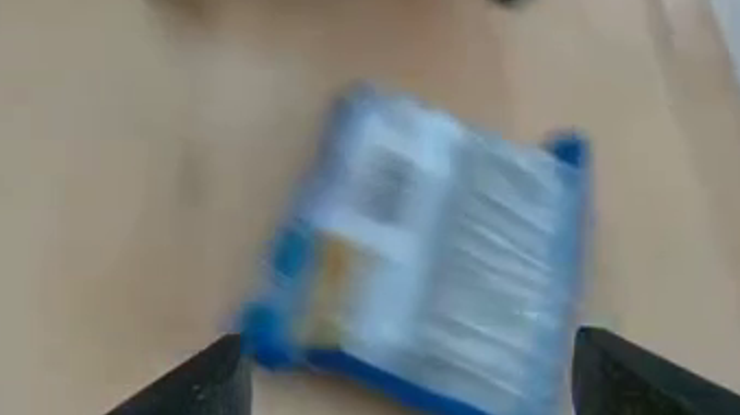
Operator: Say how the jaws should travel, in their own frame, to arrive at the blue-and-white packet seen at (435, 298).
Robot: The TCP reaches the blue-and-white packet seen at (435, 298) after a tool-frame translation of 0.020 meters right, 0.041 meters down and 0.119 meters forward.
